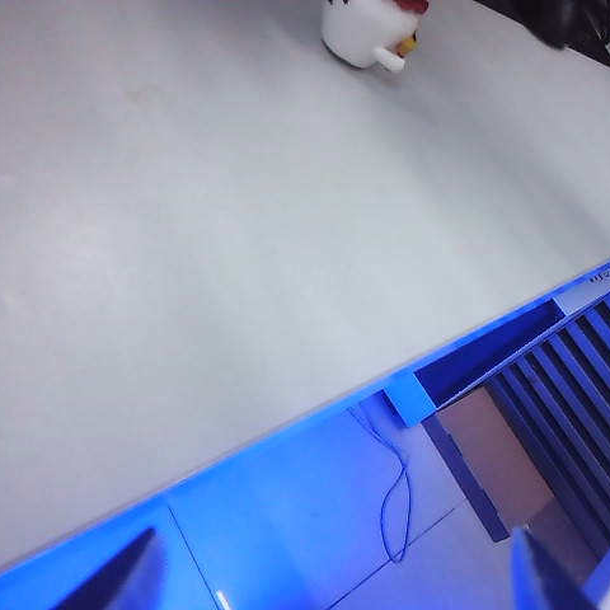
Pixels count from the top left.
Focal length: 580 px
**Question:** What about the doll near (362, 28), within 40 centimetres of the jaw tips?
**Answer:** yes

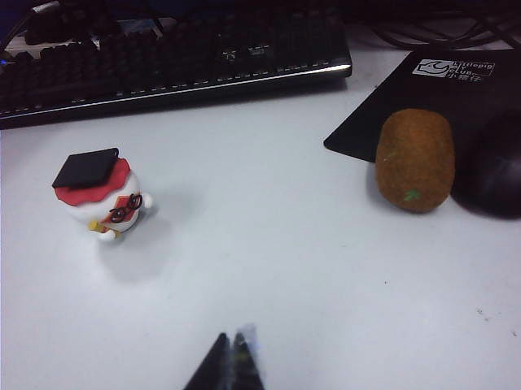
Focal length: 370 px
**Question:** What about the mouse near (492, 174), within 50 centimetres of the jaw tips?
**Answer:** yes

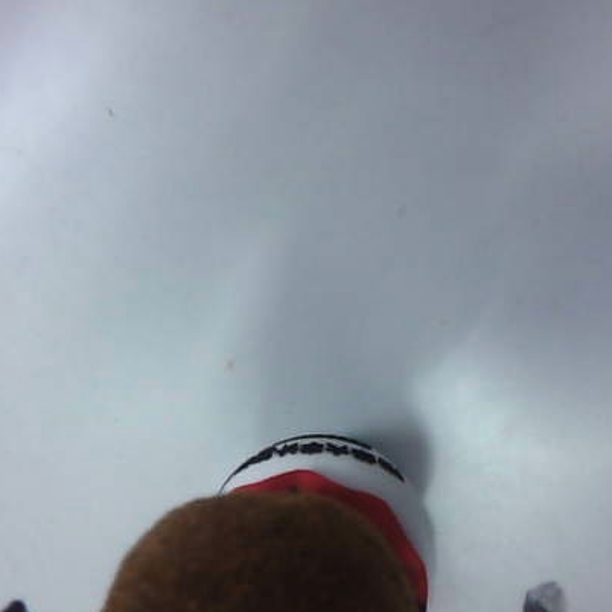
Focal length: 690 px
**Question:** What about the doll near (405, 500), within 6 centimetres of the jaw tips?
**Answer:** no

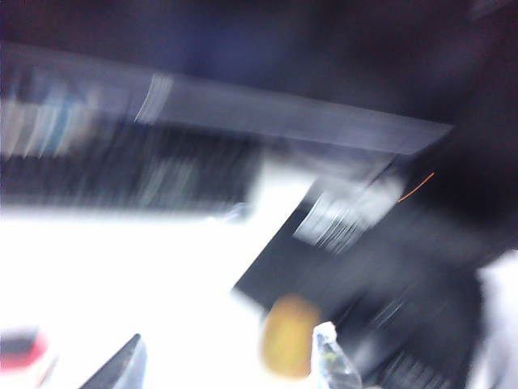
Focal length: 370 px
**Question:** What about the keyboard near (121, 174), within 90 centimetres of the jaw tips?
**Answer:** yes

